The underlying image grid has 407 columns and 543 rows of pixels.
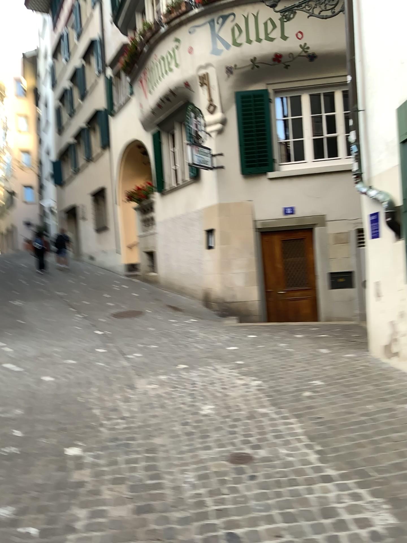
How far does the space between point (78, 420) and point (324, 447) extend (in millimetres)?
1933

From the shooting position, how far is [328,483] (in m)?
2.47

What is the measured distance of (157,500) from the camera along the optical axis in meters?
2.47

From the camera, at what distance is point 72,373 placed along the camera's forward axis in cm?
480

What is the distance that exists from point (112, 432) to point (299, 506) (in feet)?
5.22

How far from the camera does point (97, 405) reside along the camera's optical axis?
3.97 m

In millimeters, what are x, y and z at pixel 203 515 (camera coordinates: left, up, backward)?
(-5, -1280, -2328)

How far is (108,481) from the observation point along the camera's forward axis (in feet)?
8.79

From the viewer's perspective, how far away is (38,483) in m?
2.67

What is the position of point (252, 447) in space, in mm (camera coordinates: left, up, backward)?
(-327, -1198, -2990)

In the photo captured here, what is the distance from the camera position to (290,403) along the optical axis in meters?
3.77

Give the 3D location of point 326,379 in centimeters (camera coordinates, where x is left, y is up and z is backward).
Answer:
(-118, -109, -433)

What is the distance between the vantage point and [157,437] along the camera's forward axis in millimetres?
3273

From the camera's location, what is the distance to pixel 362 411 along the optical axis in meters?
3.44
